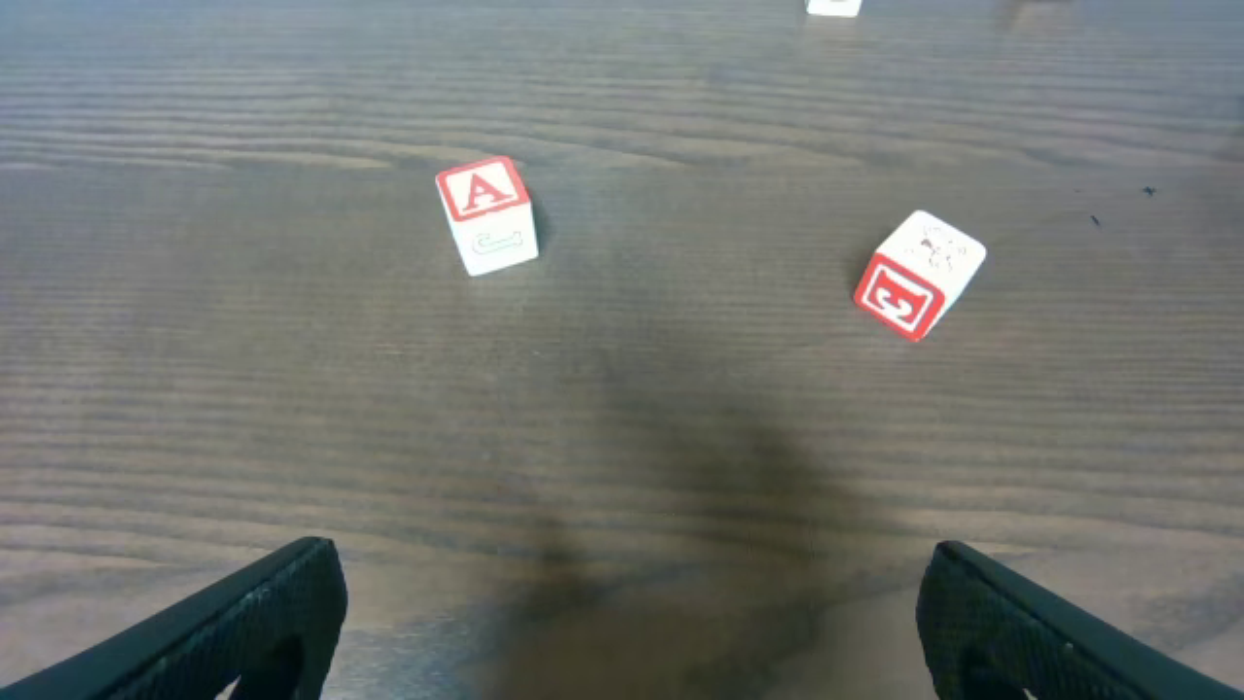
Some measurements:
estimated width of the cube at pixel (926, 261): 3.1 cm
